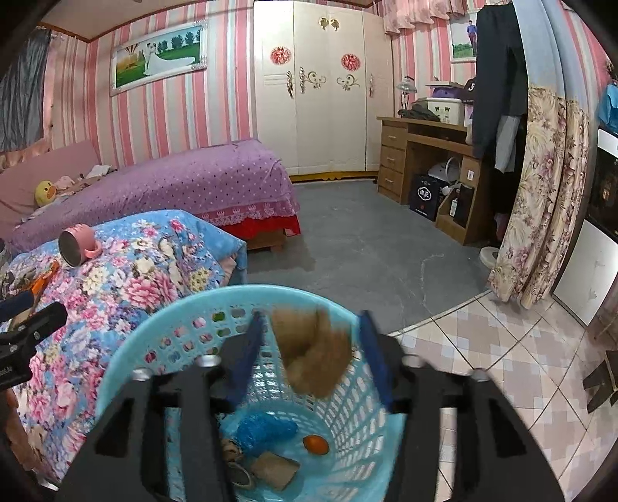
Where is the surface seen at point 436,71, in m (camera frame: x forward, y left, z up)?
(1.533, -1.219, 1.754)

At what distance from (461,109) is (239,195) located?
1699mm

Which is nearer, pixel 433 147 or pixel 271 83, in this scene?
pixel 433 147

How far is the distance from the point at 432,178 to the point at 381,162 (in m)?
0.59

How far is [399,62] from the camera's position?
193.0 cm

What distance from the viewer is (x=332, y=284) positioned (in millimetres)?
1037

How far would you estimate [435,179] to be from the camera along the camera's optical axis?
1547 millimetres

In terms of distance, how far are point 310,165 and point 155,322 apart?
8.010 feet

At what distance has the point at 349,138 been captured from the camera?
2363mm

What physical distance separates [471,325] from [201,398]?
1009 mm

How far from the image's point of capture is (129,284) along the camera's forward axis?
24.8cm

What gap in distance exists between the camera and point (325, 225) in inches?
60.89

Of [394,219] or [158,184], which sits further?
[394,219]

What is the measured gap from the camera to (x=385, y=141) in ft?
6.16

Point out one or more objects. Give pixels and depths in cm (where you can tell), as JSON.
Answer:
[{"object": "tiled floor", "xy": [502, 347], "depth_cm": 63.4}, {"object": "dark bag", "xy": [424, 196], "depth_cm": 163.7}, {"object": "blue basket", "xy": [162, 331], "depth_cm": 19.9}, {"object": "brown crumpled wad", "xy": [313, 351]}, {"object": "wardrobe", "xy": [317, 89], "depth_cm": 200.6}]

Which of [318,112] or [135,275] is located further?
[318,112]

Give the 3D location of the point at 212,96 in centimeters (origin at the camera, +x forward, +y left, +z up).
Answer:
(220.4, 115.5, 187.0)

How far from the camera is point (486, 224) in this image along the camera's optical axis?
1.24 m
